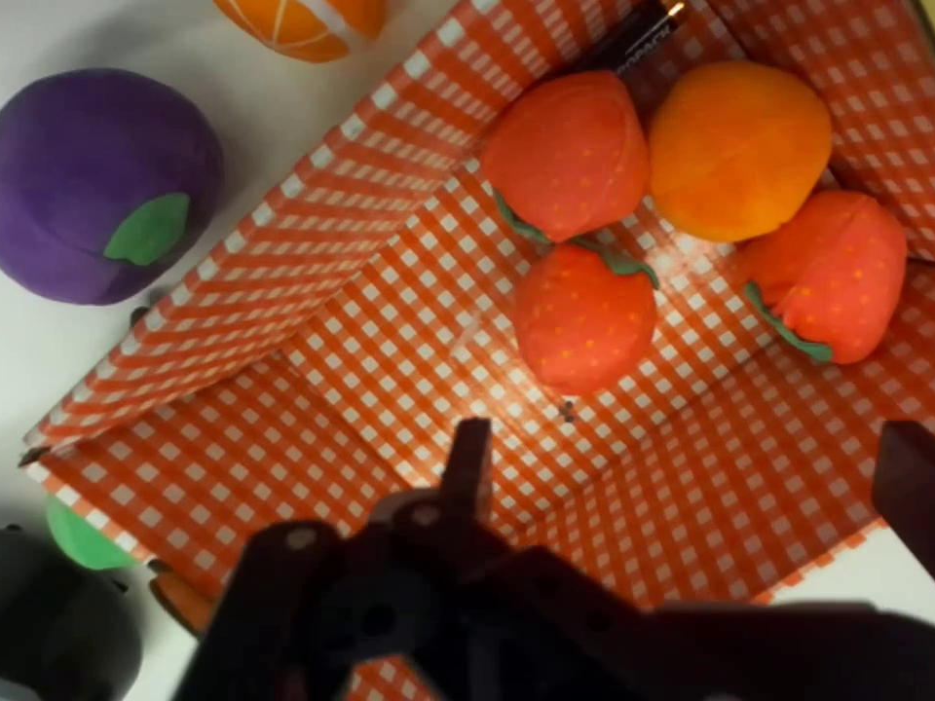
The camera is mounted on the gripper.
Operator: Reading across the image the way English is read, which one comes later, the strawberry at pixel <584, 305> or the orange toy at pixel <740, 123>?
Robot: the orange toy
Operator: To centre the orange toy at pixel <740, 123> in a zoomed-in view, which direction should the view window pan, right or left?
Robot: right
